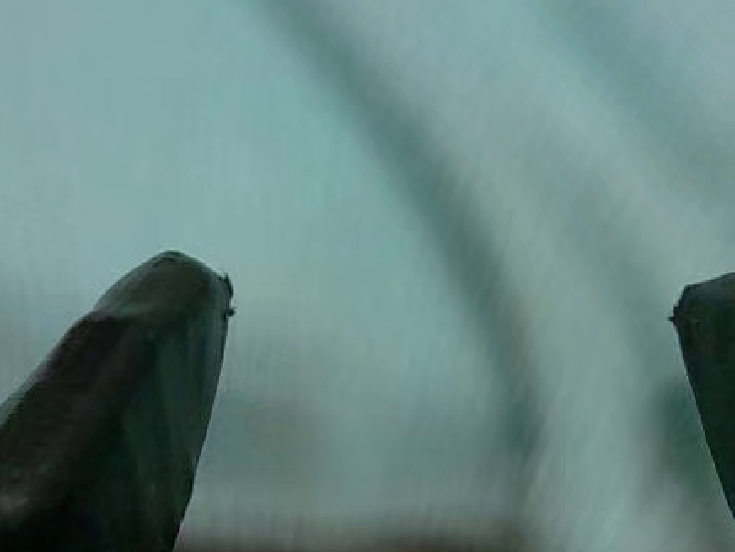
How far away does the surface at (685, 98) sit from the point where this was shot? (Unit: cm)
14.2 centimetres.
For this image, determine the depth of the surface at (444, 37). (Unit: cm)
15.0 centimetres.
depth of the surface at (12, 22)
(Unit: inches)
6.4 inches.
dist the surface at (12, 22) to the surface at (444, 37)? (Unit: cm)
10.2 centimetres.
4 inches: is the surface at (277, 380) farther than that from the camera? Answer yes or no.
Yes.
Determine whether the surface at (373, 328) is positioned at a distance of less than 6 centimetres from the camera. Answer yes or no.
No.
